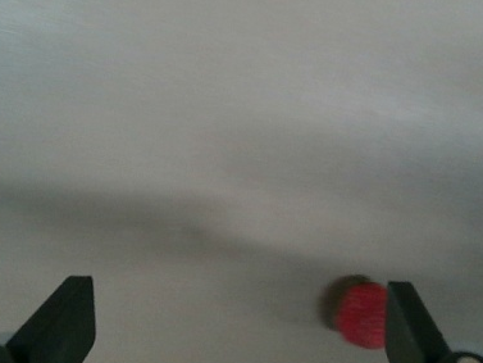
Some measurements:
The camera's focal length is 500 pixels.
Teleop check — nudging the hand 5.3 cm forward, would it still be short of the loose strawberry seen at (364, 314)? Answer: yes
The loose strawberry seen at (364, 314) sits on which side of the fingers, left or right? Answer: right
